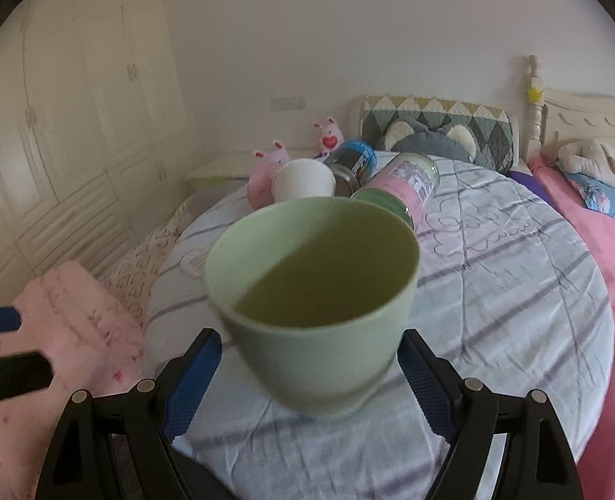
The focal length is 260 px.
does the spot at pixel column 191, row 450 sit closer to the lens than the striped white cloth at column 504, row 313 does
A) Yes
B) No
A)
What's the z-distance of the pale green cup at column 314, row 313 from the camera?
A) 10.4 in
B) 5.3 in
B)
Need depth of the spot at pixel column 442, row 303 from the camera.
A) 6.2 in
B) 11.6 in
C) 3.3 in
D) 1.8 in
A)
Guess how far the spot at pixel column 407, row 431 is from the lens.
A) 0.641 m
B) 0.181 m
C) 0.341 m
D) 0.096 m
D)
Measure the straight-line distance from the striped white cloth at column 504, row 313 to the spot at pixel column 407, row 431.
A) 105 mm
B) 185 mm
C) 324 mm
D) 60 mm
A)
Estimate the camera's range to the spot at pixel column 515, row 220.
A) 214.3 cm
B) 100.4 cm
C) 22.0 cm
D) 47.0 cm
C)
